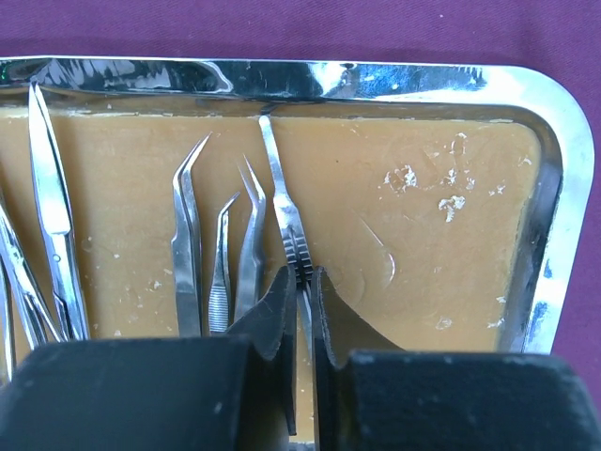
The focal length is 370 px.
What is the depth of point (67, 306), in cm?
14.6
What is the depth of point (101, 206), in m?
0.142
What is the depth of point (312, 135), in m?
0.136
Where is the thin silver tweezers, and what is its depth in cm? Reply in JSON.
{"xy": [286, 211], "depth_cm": 14.2}
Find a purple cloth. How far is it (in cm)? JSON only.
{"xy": [551, 37], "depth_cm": 13.0}
